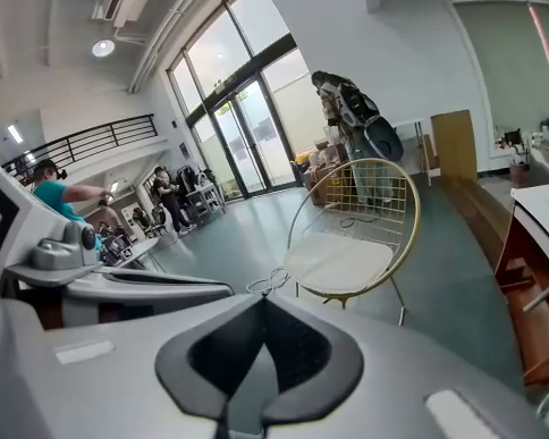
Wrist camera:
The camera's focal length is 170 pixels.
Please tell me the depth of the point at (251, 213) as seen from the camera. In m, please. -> 3.1 meters.
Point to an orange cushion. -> No orange cushion in view, so I can't say.
